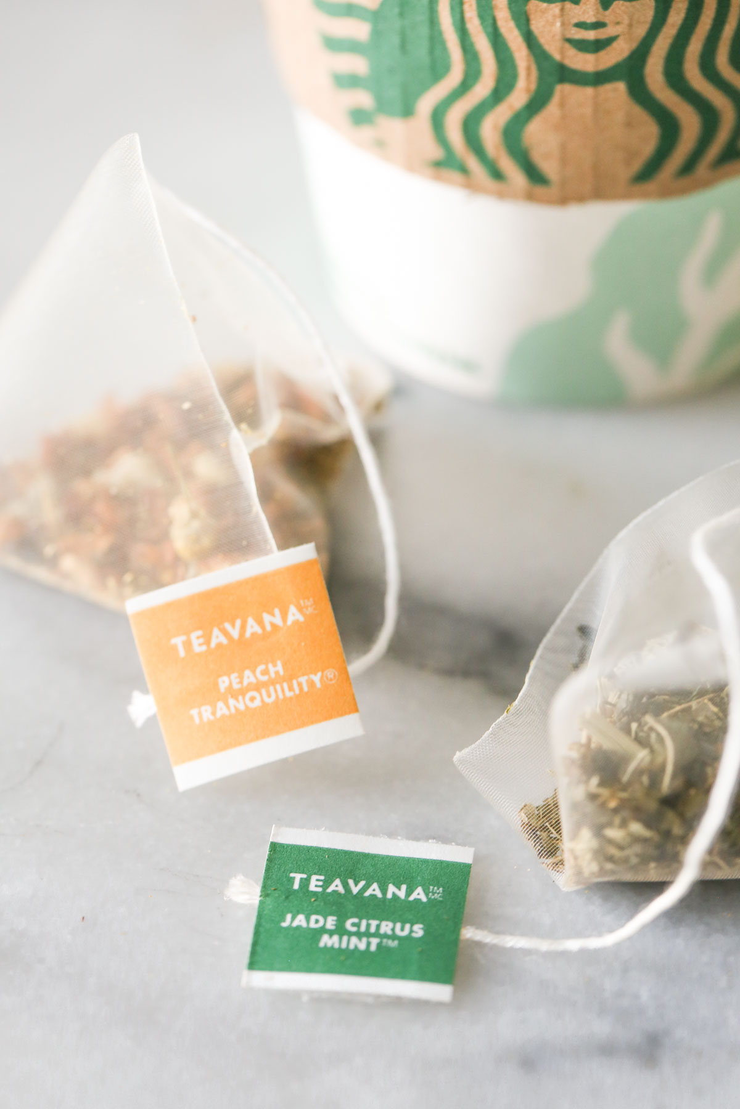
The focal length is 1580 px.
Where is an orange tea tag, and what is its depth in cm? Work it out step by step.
Location: (244, 665)
Edge pixels: (200, 783), (293, 548)
Apparent span = √((293 - 200)² + (783 - 548)²) = 253 px
Actual span ≈ 3.2 cm
Depth = focal length · actual span / apparent span = 1580 · 3.2 / 253 = 20.0 cm
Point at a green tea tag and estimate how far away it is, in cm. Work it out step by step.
Location: (359, 915)
Edge pixels: (258, 917), (462, 913)
Apparent span = √((462 - 258)² + (917 - 913)²) = 204 px
Actual span ≈ 2.5 cm
Depth = focal length · actual span / apparent span = 1580 · 2.5 / 204 = 19.4 cm
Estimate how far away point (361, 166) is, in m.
0.226
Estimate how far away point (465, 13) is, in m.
0.199
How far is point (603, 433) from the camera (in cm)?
25.0
